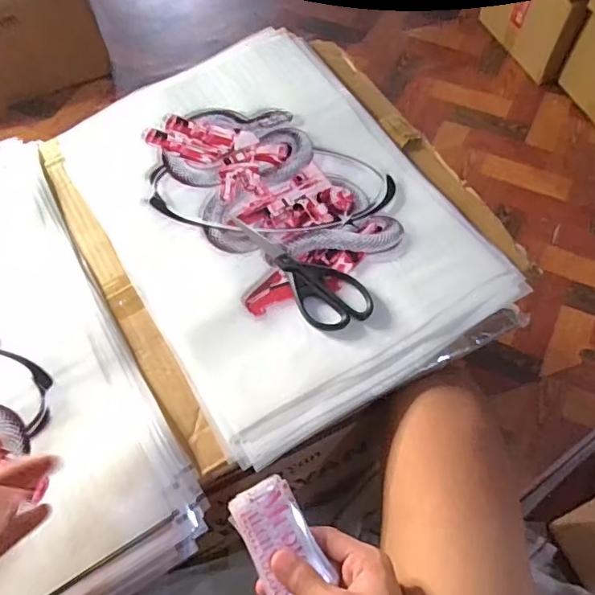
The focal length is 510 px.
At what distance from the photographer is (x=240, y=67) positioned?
692 millimetres

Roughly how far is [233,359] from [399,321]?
17.1 centimetres

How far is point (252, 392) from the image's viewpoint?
497 millimetres

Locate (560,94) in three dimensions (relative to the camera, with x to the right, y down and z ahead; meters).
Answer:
(0.719, -0.554, 1.405)

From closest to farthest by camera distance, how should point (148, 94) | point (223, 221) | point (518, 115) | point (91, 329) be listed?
1. point (91, 329)
2. point (223, 221)
3. point (148, 94)
4. point (518, 115)

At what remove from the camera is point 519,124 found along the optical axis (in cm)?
135.1

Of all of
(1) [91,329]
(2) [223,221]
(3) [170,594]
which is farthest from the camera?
(3) [170,594]

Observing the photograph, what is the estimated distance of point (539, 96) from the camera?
1.40 m

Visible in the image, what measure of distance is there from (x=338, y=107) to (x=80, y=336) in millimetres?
414

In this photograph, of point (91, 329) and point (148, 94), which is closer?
point (91, 329)

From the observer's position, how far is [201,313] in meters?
0.54

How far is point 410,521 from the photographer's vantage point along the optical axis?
44.0 centimetres

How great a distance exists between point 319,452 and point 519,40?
1364 mm

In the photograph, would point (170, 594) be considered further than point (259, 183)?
Yes

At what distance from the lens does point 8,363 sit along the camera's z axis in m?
0.52

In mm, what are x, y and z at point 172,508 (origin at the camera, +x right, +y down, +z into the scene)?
(-111, 188, 458)

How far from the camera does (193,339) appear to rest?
1.730 ft

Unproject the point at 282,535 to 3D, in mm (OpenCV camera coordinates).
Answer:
(-12, 186, 404)

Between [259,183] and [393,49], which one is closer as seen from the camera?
[259,183]

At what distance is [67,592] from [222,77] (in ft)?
1.97

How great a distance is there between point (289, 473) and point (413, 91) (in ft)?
4.03

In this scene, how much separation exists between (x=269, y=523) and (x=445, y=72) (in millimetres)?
1417

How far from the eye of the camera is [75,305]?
552 mm
